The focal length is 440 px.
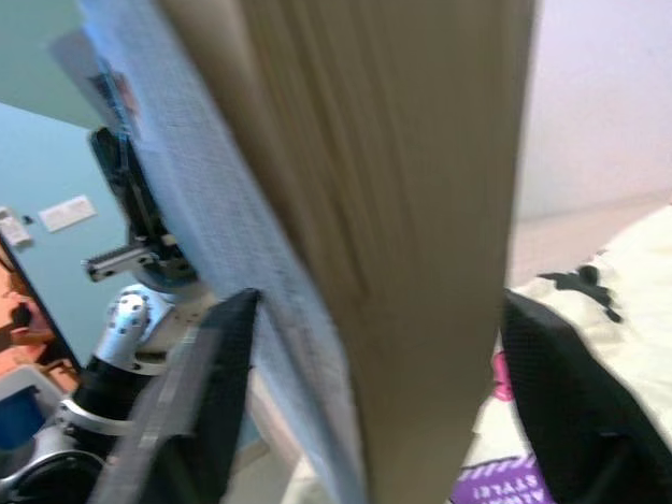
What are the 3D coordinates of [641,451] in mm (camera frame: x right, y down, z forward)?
(45, 29, 64)

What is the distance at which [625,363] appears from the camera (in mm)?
425

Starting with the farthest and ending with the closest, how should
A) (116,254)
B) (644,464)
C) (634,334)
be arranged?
1. (634,334)
2. (116,254)
3. (644,464)

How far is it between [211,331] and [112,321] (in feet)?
0.972

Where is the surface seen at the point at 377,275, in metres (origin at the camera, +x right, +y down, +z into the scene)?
(0.007, 0.004, 0.075)

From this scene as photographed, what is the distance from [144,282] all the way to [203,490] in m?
0.264

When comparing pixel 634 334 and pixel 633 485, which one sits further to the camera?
pixel 634 334

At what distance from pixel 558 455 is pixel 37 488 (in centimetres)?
36.2

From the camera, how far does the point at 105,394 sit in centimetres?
33.8

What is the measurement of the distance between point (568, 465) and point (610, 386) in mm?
18

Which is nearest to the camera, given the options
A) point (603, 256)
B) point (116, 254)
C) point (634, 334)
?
point (116, 254)

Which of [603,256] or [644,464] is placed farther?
[603,256]

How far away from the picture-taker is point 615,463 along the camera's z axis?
0.068 metres

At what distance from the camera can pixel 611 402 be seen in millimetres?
70

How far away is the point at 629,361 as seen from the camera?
42.6cm

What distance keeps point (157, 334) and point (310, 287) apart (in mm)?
294

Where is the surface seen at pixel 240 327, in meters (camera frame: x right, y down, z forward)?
(-0.019, 0.015, 0.085)

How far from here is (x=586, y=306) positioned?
0.527 meters

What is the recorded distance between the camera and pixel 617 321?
490 millimetres

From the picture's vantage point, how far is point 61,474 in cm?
31.5

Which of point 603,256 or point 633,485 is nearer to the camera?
point 633,485

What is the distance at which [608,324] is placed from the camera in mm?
491

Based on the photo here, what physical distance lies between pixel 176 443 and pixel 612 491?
0.223 ft
